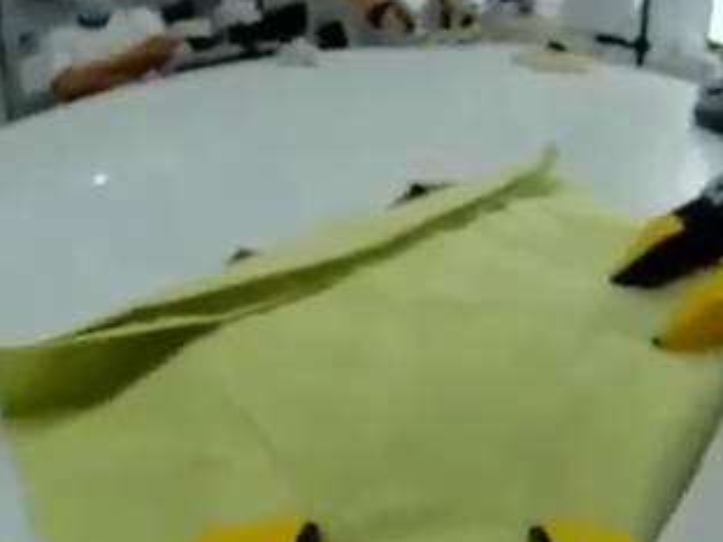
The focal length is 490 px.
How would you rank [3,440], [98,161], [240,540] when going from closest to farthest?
[240,540] → [3,440] → [98,161]

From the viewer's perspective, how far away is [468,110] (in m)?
0.569

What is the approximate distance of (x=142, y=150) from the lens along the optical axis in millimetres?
454

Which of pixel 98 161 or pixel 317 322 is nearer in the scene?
pixel 317 322

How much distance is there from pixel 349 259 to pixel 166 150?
0.307m

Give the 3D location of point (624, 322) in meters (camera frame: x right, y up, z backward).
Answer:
(0.114, -0.021, -0.194)

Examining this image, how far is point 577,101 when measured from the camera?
0.693 meters

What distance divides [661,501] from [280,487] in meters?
0.113

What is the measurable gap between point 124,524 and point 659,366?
192mm

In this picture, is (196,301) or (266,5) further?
(266,5)

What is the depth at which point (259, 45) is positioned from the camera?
221.5 cm

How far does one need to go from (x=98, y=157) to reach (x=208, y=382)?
0.394 m

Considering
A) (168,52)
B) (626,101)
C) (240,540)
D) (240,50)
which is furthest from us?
(240,50)

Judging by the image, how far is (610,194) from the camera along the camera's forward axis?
341 millimetres

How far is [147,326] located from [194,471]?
2.54 inches

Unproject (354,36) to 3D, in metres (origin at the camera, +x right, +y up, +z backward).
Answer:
(-0.035, 0.692, -1.345)

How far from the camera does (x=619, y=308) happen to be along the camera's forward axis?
204 millimetres

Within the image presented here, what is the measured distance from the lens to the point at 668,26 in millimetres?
3989

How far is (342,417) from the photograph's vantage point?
151 mm

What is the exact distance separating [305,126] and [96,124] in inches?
13.20

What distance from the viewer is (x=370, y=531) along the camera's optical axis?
0.114 m

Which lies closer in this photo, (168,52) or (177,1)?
(168,52)

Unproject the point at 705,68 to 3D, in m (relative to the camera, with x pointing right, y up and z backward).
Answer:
(2.353, 1.504, -2.658)
